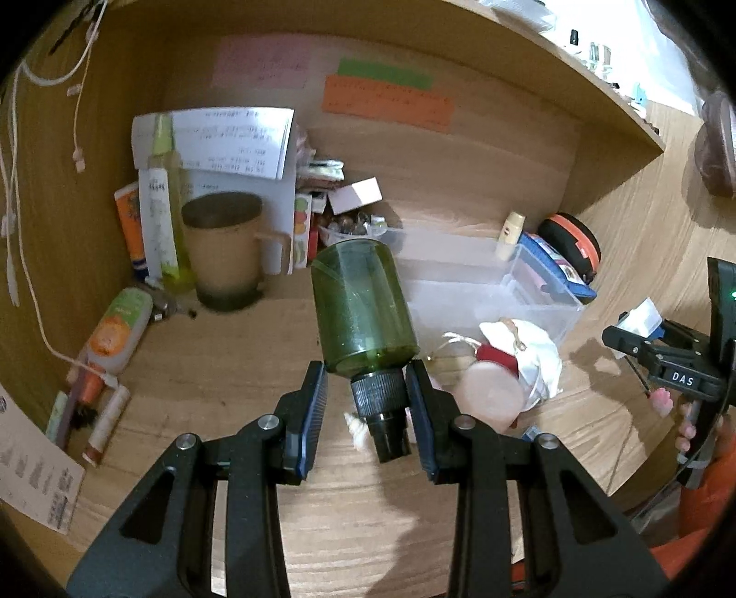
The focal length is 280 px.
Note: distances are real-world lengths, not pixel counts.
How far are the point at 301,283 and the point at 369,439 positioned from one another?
22.2 centimetres

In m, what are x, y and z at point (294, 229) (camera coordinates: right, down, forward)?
(-0.092, -0.086, 0.348)

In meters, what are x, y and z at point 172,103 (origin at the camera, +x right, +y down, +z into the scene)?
(-0.306, -0.307, 0.287)

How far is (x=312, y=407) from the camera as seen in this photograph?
85 mm

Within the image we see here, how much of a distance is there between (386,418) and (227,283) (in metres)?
0.24

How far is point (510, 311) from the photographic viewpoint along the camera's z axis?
0.26 metres

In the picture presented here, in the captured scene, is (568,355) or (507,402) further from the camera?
(568,355)

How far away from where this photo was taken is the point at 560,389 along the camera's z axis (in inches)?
10.50

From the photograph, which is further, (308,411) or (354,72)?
(354,72)

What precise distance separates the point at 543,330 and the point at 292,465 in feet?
0.98

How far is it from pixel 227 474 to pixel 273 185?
0.30m

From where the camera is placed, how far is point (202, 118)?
21.0 cm

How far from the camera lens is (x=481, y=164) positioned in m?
0.44

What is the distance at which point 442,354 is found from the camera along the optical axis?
0.944 ft

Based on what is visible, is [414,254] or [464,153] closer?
[414,254]

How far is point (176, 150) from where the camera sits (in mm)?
229

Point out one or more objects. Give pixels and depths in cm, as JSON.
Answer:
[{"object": "tabletop", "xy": [358, 515], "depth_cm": 15.3}, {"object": "green bottle", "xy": [362, 308], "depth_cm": 10.7}]

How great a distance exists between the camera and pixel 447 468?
62mm
